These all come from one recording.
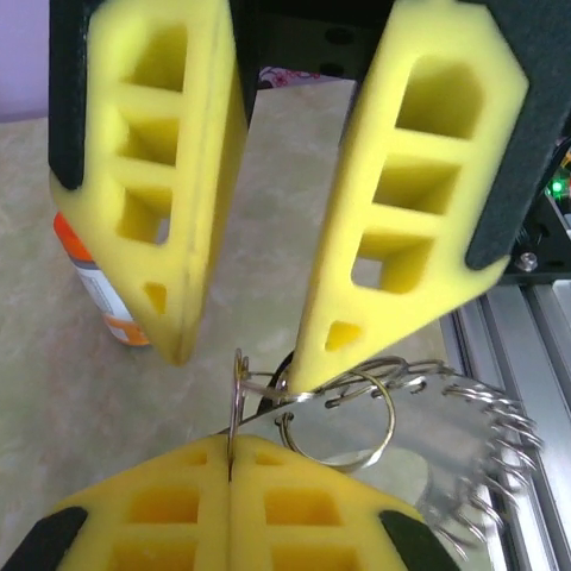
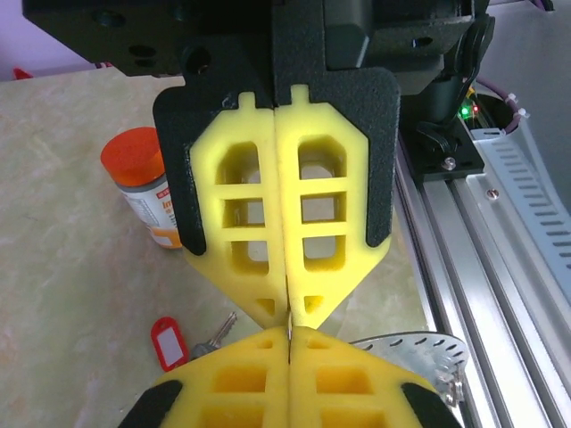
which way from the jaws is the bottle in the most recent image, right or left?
Left
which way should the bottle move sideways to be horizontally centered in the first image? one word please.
Right
